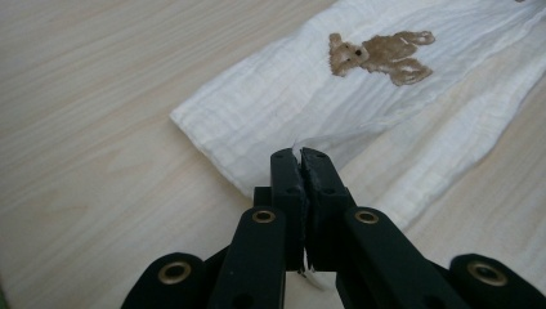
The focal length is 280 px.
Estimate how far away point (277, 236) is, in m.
0.066
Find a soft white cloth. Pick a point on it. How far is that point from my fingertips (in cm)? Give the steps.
Where the fingertips would meet: at (296, 173), depth ≈ 11.4 cm
Soft white cloth: at (276, 106), depth ≈ 18.3 cm
Ahead = object depth - fingertip depth = 18.3 - 11.4 = 6.9 cm
Right of the fingertips ≈ -0.8 cm
Down from the fingertips ≈ -3.9 cm
Distance = √(ahead² + right² + down²) = √(6.9² + (-0.8)² + (-3.9)²) = 8.0 cm
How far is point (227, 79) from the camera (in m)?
0.195
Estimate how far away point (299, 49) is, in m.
0.206
